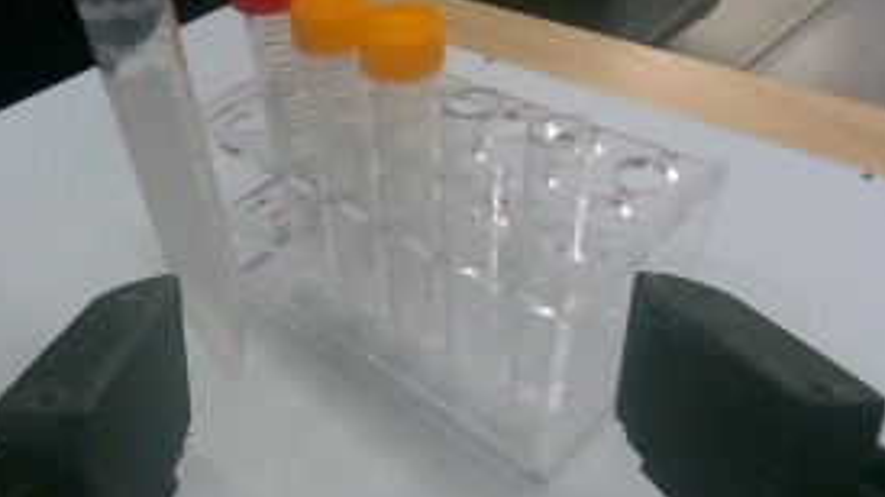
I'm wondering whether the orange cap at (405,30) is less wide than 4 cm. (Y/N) Y
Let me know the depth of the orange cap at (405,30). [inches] About 6.5 in
